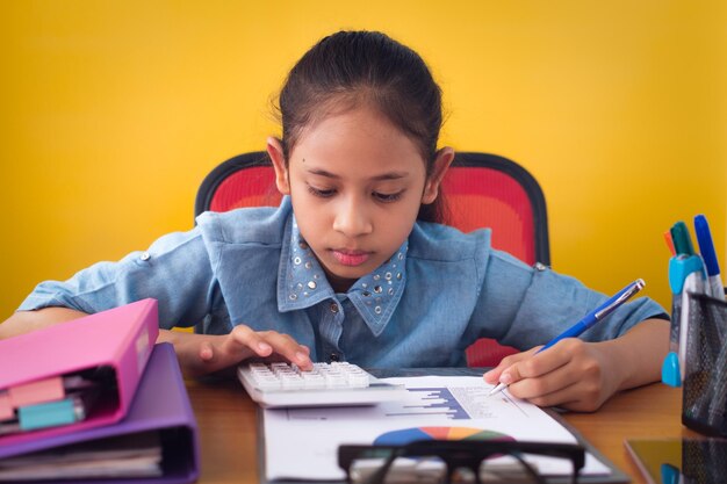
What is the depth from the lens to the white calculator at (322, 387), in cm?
63.2
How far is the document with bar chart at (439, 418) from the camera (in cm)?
60.7
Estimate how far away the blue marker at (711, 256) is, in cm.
65.0
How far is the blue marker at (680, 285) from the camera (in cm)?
63.4
